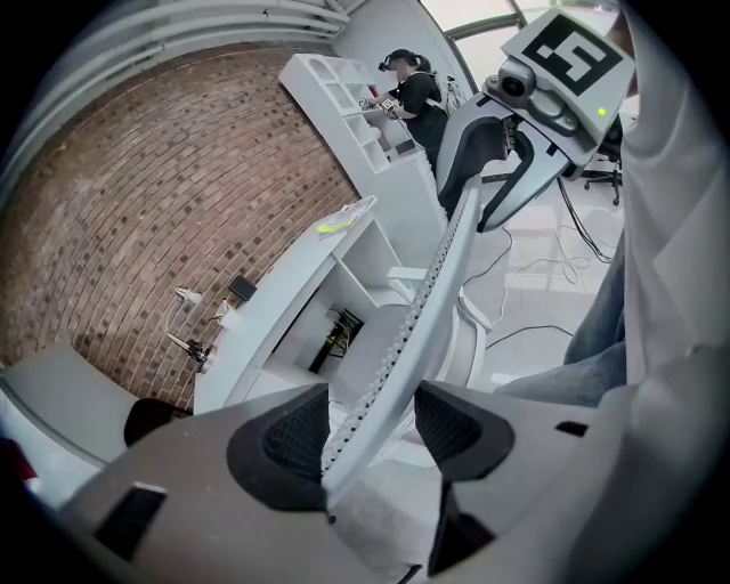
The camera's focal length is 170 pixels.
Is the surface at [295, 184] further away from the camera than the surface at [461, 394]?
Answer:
Yes.
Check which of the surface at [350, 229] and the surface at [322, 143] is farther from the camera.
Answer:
The surface at [322, 143].
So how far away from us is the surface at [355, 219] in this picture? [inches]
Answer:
25.4 inches.
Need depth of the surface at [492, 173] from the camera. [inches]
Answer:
63.1 inches.
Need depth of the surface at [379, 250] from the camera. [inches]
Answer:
39.6 inches.
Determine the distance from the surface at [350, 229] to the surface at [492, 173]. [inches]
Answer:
86.9 inches.
